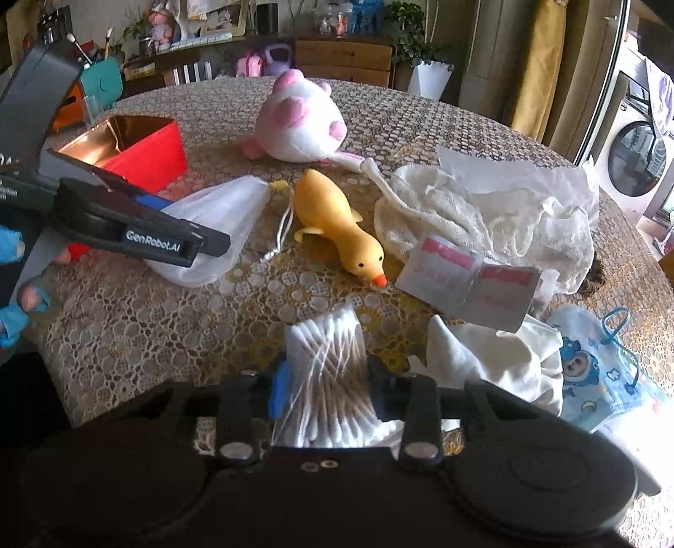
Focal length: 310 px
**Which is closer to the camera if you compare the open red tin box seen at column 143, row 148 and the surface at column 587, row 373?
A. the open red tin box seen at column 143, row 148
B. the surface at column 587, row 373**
B. the surface at column 587, row 373

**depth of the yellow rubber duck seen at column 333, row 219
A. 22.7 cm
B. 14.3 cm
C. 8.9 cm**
A. 22.7 cm

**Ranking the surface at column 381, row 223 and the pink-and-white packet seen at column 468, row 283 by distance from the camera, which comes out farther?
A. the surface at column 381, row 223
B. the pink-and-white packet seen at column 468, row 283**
A. the surface at column 381, row 223

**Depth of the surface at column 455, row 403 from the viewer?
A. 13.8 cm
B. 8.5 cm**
B. 8.5 cm

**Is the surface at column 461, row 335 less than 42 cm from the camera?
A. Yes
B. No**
A. Yes

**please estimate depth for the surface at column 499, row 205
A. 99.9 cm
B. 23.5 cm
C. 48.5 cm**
B. 23.5 cm

